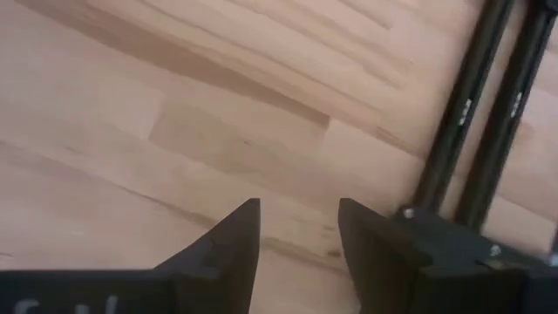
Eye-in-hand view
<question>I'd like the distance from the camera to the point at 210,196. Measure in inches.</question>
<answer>10.5 inches</answer>
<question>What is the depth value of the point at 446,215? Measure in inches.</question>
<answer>12.2 inches</answer>
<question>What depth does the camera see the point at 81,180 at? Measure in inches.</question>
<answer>9.7 inches</answer>
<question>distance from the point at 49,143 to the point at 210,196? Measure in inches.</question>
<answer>5.7 inches</answer>
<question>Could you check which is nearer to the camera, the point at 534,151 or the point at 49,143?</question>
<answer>the point at 49,143</answer>
